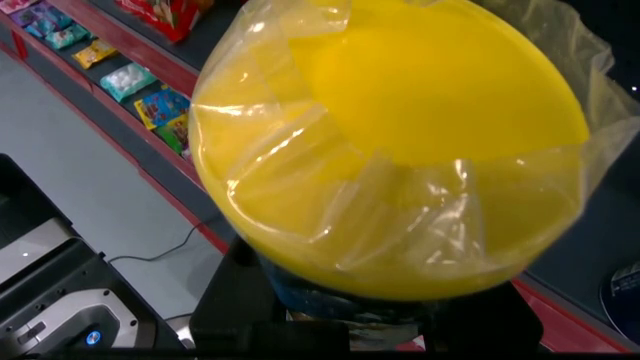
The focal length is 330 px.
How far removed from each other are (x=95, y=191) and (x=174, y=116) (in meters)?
0.745

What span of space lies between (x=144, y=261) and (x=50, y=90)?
1.119 meters

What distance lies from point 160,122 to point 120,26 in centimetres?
46.7

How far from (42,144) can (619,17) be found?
1.995 m

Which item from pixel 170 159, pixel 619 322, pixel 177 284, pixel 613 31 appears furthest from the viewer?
pixel 177 284

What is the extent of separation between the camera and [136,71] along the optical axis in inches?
40.65

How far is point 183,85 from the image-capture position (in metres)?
0.451

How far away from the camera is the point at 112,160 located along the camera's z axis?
4.876 feet

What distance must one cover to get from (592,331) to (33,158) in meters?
1.968

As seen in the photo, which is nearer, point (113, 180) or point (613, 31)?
point (613, 31)

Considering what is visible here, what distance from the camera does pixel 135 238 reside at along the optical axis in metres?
1.309

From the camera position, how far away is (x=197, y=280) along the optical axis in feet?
3.997

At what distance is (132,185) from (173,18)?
3.756ft

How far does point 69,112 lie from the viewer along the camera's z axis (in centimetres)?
163.6

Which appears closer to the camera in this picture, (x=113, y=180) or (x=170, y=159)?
(x=170, y=159)

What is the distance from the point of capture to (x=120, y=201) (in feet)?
4.555

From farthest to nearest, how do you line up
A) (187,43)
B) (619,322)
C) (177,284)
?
(177,284) > (187,43) > (619,322)

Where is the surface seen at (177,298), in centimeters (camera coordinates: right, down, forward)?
(-50.0, 41.7, 119.1)

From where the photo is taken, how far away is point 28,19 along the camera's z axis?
1.246 meters

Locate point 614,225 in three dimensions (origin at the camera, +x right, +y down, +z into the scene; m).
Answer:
(0.260, 0.038, 0.292)

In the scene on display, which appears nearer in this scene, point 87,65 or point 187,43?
point 187,43

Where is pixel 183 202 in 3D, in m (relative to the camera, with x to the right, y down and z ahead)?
(-0.501, 0.078, 1.246)

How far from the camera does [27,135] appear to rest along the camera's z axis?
62.27 inches
